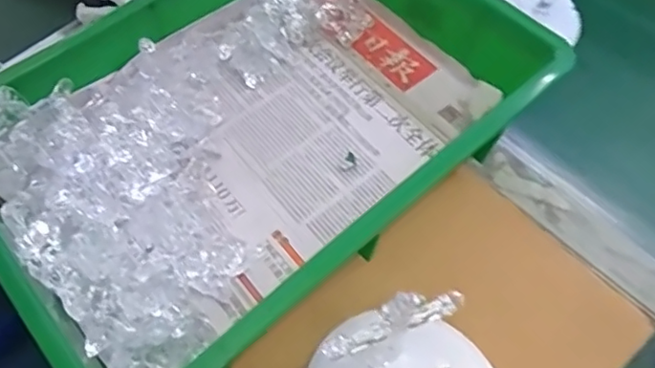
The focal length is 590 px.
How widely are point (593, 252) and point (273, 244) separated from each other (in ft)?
0.782

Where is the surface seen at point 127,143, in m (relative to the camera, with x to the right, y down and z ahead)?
(-0.158, -0.031, 0.448)

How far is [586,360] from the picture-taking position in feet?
1.473

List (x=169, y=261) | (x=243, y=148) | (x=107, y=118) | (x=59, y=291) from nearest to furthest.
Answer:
(x=59, y=291), (x=169, y=261), (x=107, y=118), (x=243, y=148)

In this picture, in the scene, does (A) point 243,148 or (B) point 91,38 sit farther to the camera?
(A) point 243,148

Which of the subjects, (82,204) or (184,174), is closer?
(82,204)

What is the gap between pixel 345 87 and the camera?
0.538 m

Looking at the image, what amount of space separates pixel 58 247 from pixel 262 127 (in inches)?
8.04

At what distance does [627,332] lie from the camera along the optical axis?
1.506 feet

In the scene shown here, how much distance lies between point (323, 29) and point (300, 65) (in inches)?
1.72

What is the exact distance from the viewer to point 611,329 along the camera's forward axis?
1.510 feet

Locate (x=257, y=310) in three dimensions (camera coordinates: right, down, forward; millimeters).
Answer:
(-43, 74, 352)

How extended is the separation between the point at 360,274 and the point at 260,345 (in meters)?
0.092

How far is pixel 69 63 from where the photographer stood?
17.42 inches

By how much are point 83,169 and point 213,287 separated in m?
0.128

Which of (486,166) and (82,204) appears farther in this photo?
(486,166)

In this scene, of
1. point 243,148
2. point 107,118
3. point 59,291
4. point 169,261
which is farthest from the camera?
point 243,148

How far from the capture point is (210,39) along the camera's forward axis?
1.710 feet

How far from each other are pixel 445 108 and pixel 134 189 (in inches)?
10.83

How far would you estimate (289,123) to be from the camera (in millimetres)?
515

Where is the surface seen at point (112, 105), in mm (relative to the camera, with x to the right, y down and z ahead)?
(-174, -63, 456)

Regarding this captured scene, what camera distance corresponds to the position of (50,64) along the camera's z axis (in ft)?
1.413

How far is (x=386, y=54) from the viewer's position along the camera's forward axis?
22.22 inches
